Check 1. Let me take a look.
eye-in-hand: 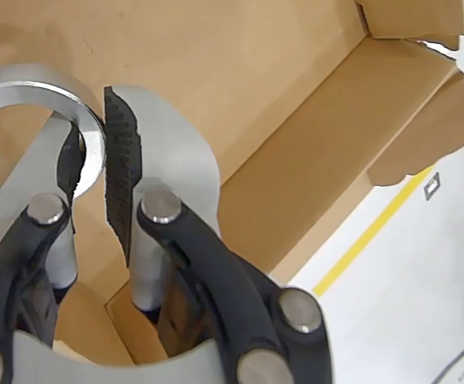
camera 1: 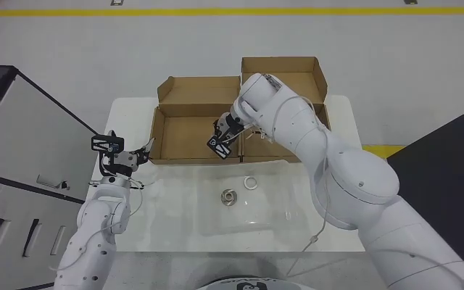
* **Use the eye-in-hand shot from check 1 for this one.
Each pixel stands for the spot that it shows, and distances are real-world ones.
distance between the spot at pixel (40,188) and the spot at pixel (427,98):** 28.6 cm
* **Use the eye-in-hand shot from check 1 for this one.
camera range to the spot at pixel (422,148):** 42.0 cm
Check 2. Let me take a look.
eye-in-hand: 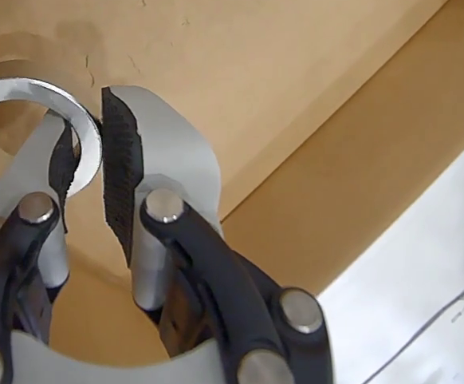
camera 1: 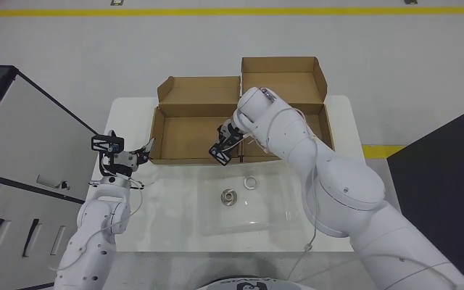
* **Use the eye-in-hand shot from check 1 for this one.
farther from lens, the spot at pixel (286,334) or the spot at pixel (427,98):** The spot at pixel (427,98)
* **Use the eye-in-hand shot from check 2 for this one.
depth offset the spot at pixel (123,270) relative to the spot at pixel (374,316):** -261.5 cm
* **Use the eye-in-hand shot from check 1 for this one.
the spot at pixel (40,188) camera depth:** 8.2 cm
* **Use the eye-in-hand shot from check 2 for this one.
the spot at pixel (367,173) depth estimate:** 24.6 cm
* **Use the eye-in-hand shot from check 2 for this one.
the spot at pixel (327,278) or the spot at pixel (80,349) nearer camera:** The spot at pixel (80,349)
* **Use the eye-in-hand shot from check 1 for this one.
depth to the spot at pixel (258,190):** 29.1 cm
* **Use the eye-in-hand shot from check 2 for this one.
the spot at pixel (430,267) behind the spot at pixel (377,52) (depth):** 267.7 cm
